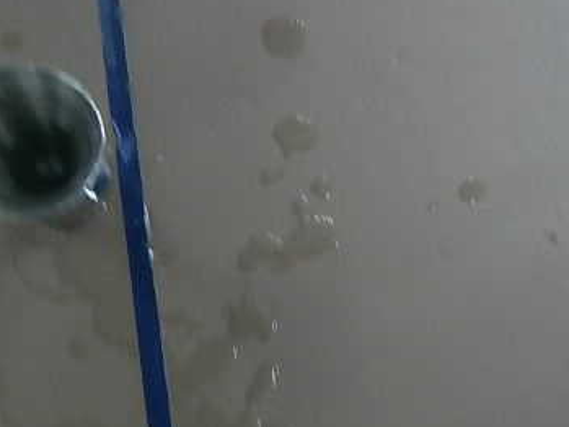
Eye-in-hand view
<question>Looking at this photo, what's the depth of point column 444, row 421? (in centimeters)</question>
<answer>38.2</answer>
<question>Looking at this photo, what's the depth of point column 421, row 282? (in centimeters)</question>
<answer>38.6</answer>
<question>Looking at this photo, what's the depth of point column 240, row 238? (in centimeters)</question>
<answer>37.1</answer>
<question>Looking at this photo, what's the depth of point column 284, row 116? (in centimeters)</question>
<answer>37.9</answer>
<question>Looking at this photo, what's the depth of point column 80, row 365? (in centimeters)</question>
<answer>35.4</answer>
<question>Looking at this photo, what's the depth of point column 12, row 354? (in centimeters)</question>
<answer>34.9</answer>
